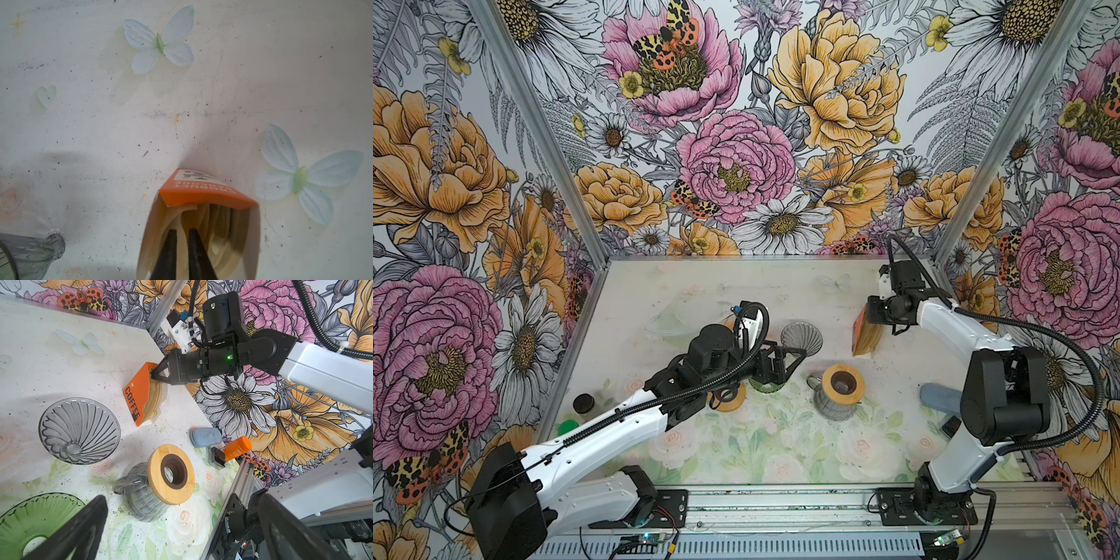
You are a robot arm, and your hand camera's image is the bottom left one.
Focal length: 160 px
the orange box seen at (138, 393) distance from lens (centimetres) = 40.2
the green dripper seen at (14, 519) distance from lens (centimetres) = 16.5
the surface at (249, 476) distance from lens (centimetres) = 67.1
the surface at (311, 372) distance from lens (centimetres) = 24.4
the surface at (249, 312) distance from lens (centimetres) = 55.9
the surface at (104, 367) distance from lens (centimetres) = 44.2
